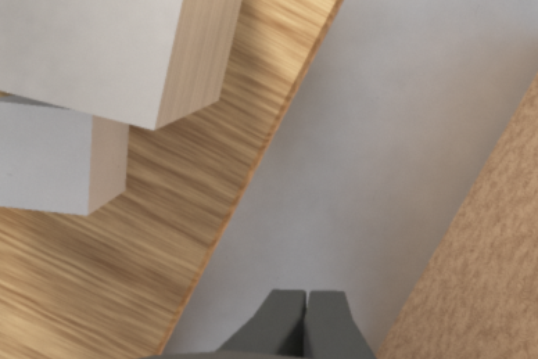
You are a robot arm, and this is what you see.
Q: Vertical misalignment, gripper frame, to the block near (70, 2): how much and which way in mm? Number only. Use signs: + is up.
A: +80
Q: Estimate the distance from the camera to the block near (50, 157). Report lengths in mm. Number only.
A: 236
Q: What is the remaining forward travel for the fingers to reach the block near (70, 2) in mm? Number only.
A: 38
